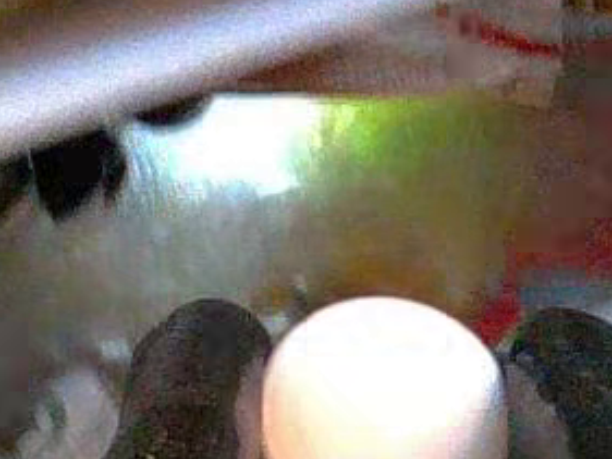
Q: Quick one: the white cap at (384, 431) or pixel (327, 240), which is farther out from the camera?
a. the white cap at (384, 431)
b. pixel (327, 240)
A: b.
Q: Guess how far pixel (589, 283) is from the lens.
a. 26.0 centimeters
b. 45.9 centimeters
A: a.
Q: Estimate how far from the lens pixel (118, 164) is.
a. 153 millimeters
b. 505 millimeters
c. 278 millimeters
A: c.
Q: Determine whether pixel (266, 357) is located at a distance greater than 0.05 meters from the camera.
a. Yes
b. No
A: a.
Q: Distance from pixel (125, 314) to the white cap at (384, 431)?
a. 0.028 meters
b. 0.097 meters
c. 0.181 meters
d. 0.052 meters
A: c.
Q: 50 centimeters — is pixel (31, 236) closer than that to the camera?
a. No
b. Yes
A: b.
